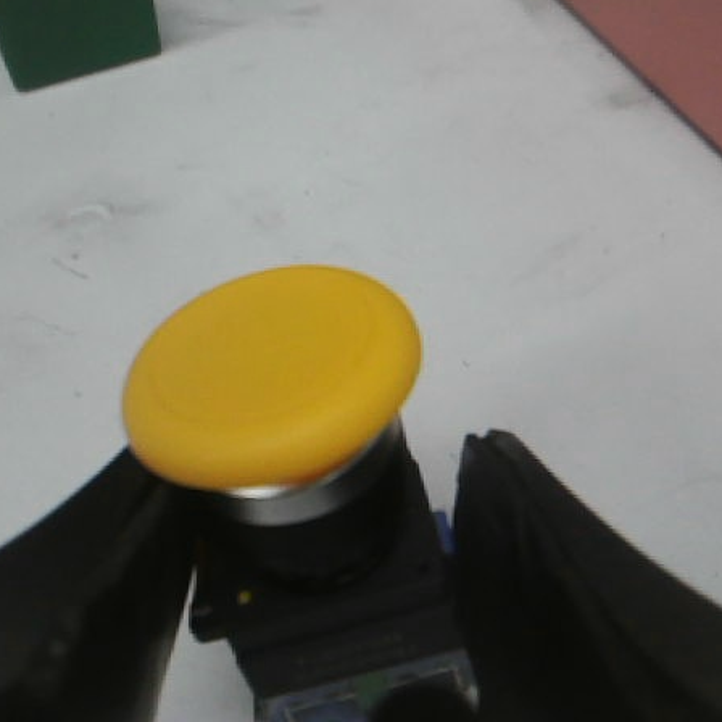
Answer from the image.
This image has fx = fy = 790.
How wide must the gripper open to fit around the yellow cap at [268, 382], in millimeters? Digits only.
37
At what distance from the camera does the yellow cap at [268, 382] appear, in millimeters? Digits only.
97
